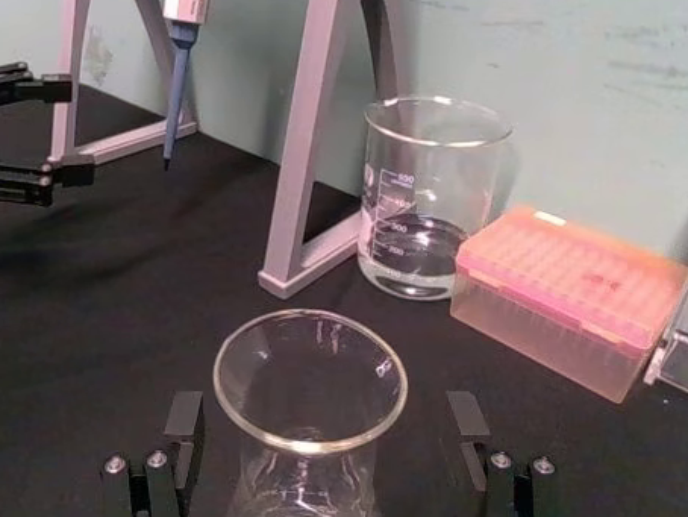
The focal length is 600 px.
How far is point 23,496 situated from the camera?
26.7cm

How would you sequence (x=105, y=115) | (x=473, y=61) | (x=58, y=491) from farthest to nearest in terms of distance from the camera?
(x=105, y=115)
(x=473, y=61)
(x=58, y=491)

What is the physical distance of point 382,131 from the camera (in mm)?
361

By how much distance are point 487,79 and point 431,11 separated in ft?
0.213

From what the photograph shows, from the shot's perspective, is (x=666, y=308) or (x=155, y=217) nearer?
(x=666, y=308)

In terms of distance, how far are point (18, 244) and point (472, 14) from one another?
1.223 feet

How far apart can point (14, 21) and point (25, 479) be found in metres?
0.812

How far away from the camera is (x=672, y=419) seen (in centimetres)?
34.2

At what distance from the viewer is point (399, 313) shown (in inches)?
15.92

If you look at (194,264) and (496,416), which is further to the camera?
(194,264)

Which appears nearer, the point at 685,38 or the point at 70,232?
the point at 685,38

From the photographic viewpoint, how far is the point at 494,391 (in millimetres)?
349

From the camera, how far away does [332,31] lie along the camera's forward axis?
34.3cm

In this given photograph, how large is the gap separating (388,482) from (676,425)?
0.540 feet

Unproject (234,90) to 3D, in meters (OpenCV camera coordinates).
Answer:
(-0.113, -0.173, 0.595)

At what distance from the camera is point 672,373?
1.195 ft

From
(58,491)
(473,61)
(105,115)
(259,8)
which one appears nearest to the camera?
(58,491)

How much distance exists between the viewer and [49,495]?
0.881ft

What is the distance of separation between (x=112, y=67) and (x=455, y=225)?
54.1cm

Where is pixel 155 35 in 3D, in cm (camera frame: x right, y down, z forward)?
(-18.8, -22.2, 56.7)

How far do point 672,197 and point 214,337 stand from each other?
29.5cm

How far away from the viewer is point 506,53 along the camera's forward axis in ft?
1.333

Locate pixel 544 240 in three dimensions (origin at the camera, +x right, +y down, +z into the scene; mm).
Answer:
(128, -12, 393)
